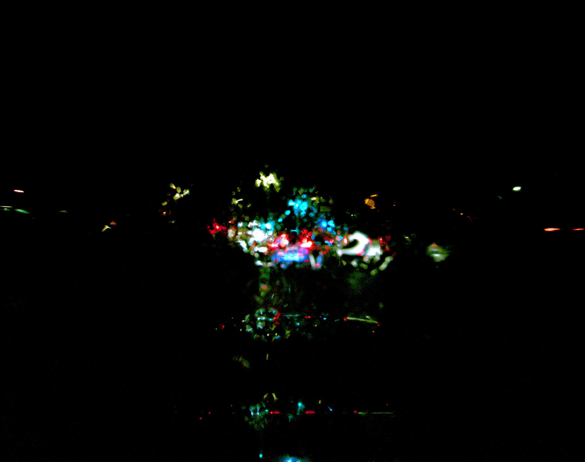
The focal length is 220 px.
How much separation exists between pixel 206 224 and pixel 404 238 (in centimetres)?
740

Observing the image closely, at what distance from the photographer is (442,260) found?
27.1ft

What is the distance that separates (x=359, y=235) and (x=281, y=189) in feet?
221

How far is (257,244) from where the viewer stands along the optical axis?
74.0ft

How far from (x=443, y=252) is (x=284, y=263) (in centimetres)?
603

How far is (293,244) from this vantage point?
26.5ft

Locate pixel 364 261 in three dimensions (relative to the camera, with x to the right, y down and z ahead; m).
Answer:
(2.76, 1.27, 8.88)

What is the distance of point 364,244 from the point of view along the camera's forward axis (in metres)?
8.89

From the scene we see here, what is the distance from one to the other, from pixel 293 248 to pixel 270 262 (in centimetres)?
99

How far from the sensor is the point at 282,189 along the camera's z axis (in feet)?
245

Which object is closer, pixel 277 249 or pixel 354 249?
pixel 277 249

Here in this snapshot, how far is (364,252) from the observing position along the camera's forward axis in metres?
8.89

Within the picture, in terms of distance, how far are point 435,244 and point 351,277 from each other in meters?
3.39

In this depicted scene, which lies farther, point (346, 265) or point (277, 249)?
point (346, 265)

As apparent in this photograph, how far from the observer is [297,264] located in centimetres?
795

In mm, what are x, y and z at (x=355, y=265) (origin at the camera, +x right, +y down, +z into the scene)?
(2373, 1428, 8889)

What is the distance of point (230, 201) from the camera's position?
21.8 feet

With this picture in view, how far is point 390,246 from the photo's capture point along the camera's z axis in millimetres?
8919

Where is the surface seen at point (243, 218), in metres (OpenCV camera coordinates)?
(-1.66, -0.35, 6.86)

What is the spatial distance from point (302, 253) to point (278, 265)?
1.01m
